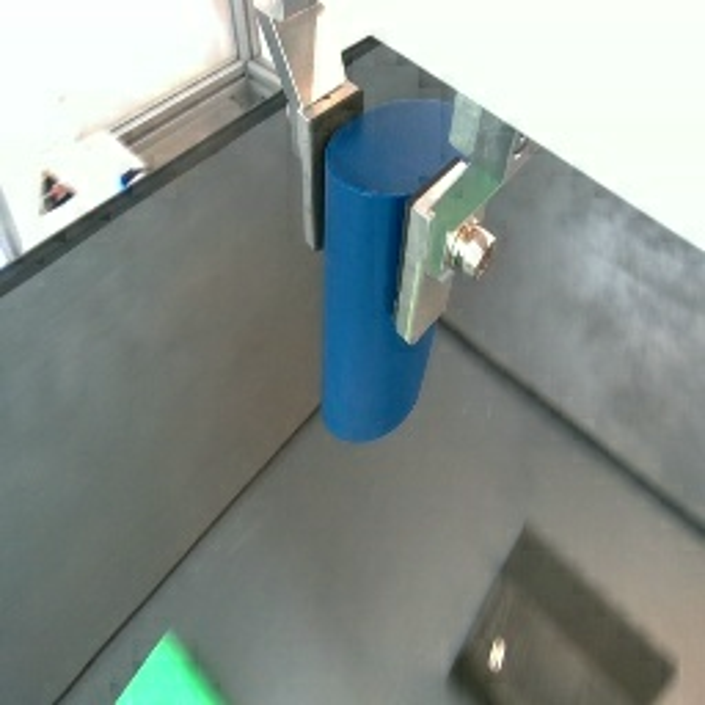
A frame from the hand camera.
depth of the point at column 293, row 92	12.3 cm
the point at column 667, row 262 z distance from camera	39.8 cm
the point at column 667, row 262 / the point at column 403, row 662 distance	36.0 cm
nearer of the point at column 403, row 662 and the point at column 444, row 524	the point at column 403, row 662
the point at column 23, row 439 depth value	31.5 cm
